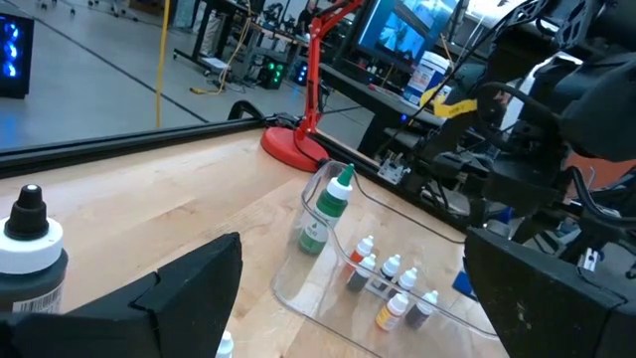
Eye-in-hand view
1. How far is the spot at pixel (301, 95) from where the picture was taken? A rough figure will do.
491 cm.
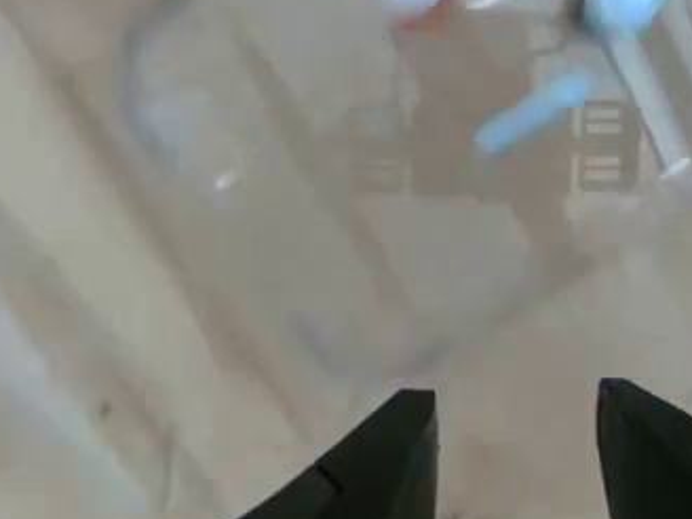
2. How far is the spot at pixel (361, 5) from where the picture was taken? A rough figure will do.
21 cm.
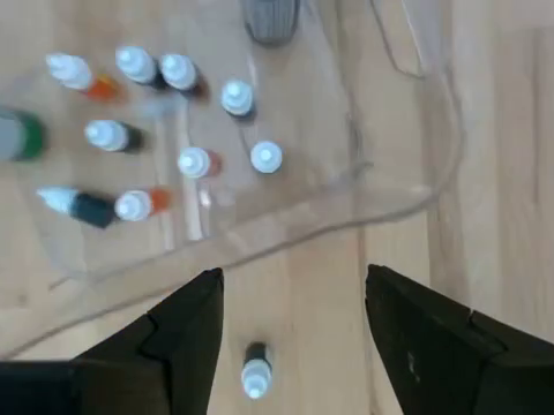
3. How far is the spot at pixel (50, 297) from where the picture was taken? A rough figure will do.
25 cm.
